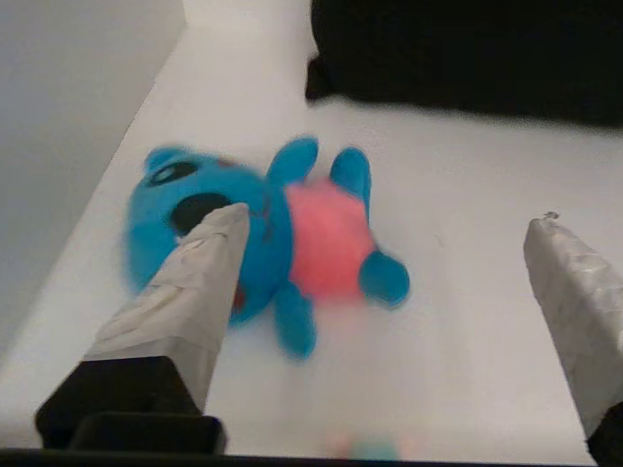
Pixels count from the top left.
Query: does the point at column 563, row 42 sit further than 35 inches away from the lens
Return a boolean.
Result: False
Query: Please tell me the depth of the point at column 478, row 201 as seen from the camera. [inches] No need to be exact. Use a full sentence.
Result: The distance from the camera to the point at column 478, row 201 is 16 inches.
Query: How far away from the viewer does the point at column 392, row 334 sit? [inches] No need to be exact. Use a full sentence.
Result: The picture puts the point at column 392, row 334 at a depth of 12 inches.
